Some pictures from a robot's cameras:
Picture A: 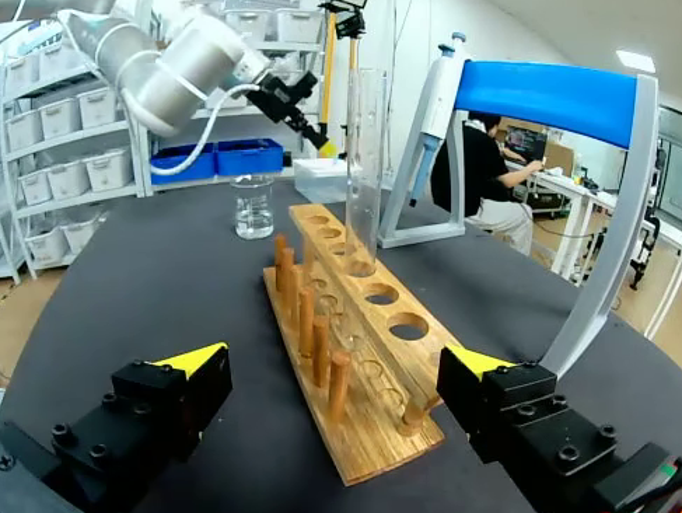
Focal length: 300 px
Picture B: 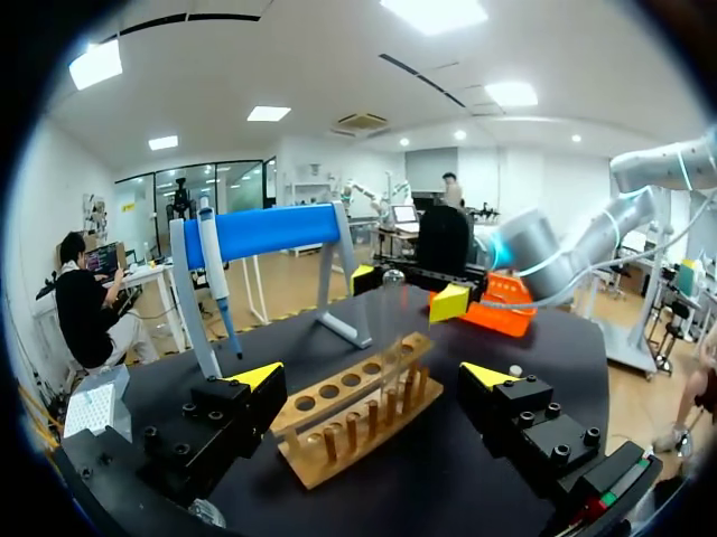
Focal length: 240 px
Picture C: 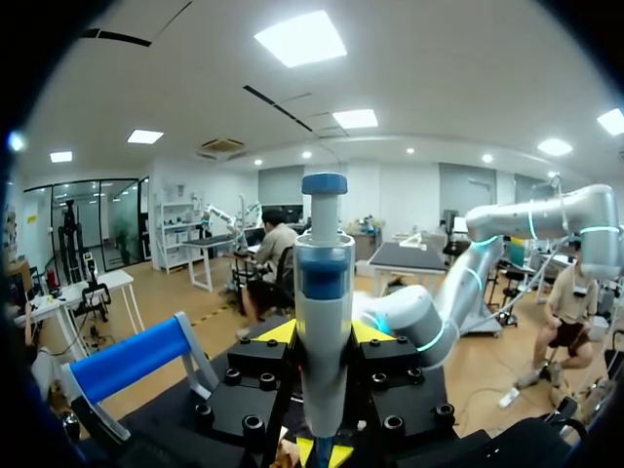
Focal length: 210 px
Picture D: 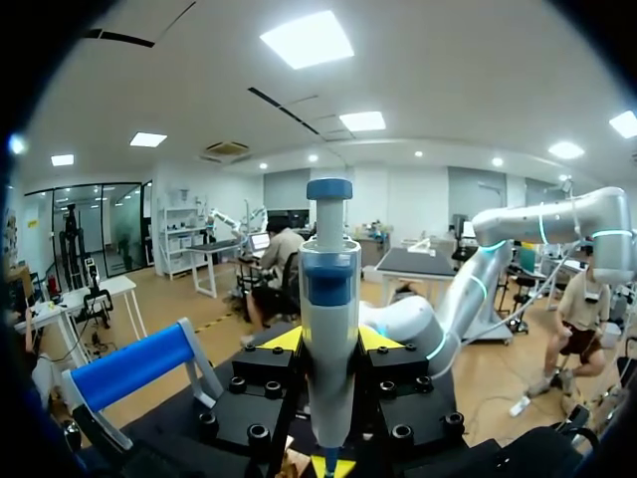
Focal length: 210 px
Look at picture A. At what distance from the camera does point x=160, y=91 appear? 27.8 cm
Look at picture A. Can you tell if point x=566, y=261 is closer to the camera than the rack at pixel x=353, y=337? No
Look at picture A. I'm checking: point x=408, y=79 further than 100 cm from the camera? Yes
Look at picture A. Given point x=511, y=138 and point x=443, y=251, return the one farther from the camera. Point x=511, y=138
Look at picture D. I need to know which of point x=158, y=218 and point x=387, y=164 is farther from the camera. Point x=387, y=164
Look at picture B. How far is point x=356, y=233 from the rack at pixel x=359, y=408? 531.9 cm
